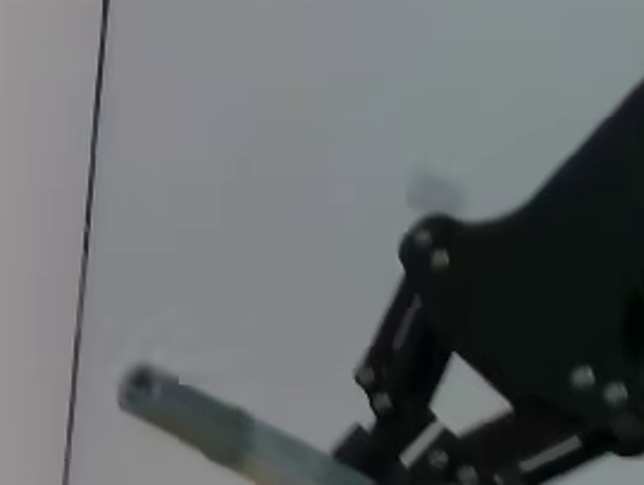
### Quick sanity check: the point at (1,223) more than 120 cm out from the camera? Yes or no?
no

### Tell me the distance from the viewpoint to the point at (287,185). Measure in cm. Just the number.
80.1

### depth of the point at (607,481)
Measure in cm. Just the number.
75.3

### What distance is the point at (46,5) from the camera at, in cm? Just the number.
77.6

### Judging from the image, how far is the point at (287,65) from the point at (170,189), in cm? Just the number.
9.6

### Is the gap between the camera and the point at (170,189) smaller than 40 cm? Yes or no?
no

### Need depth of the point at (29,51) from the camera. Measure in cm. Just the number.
76.5

